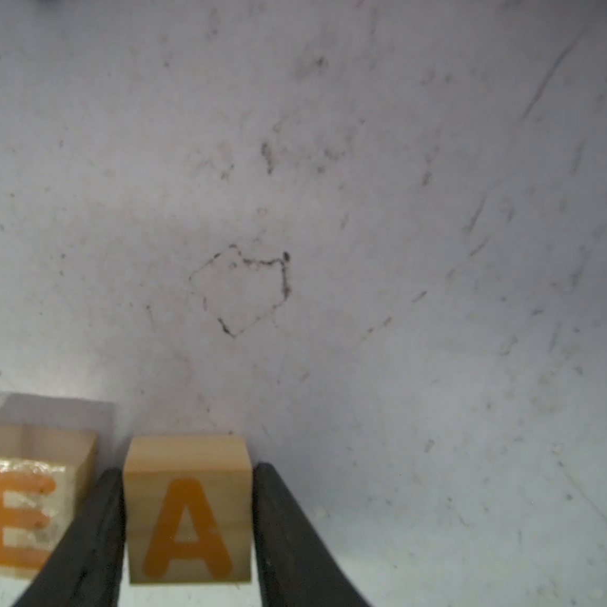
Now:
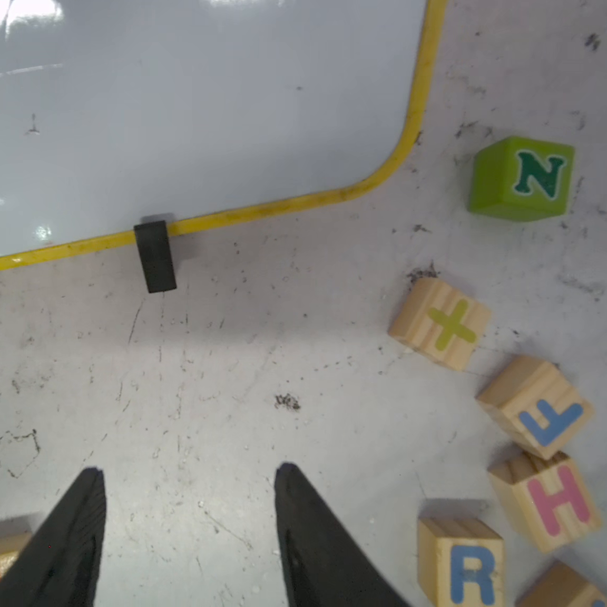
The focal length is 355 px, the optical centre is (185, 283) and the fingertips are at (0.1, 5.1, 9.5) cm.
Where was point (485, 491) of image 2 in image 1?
out of view
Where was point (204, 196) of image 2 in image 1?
out of view
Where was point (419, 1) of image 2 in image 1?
out of view
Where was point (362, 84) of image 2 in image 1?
out of view
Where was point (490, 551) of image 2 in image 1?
out of view
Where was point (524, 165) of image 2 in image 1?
out of view
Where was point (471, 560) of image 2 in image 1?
out of view
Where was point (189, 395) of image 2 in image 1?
[606, 254]
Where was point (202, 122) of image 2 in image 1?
out of view
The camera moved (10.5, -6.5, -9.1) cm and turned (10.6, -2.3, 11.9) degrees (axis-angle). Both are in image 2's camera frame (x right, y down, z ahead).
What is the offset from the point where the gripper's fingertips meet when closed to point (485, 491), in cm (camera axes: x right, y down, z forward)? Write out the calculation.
In image 1: out of view, so can't triangulate
Depth by eye ≈ 17.0 cm
Right of the camera ≈ 14.4 cm
Down from the camera ≈ 9.3 cm
From the fingertips = (right, down, depth) − fingertips = (14.4, 9.3, 17.0) − (0.1, 5.1, 9.5) = (14.3, 4.2, 7.5) cm
If I closed now, would that point be between the fingertips? no
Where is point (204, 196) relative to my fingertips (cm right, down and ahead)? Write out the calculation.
In image 1: out of view, so can't triangulate
Depth by eye ≈ 14.3 cm
Right of the camera ≈ 0.8 cm
Down from the camera ≈ -3.3 cm
From the fingertips = (right, down, depth) − fingertips = (0.8, -3.3, 14.3) − (0.1, 5.1, 9.5) = (0.7, -8.4, 4.8) cm
If I closed now, would that point be between the fingertips? no
